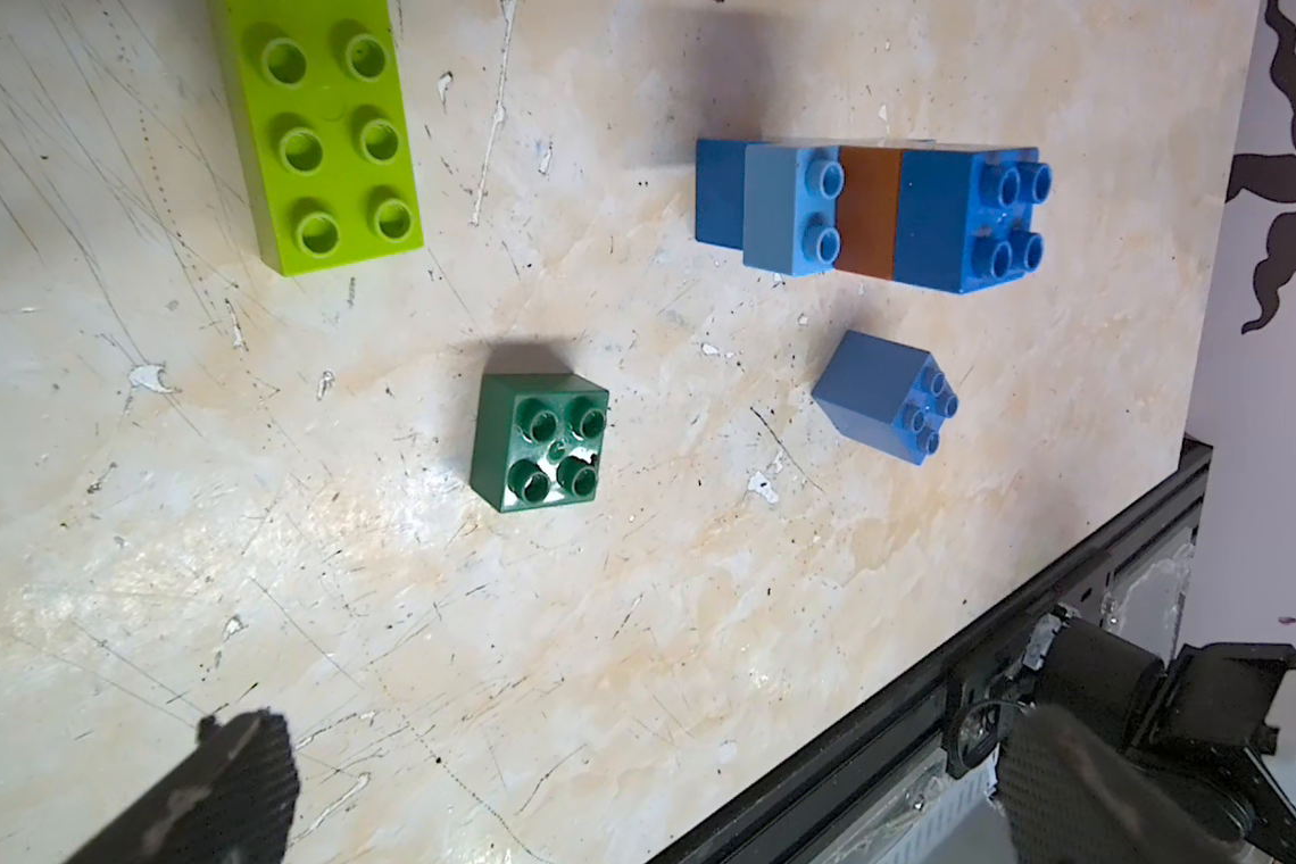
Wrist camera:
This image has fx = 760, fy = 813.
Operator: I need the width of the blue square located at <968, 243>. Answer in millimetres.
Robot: 34 mm
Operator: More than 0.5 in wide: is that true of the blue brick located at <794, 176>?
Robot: Yes
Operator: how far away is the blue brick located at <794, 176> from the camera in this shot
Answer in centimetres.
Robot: 19.6 cm
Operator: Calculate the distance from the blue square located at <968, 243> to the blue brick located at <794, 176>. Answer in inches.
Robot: 1.8 in
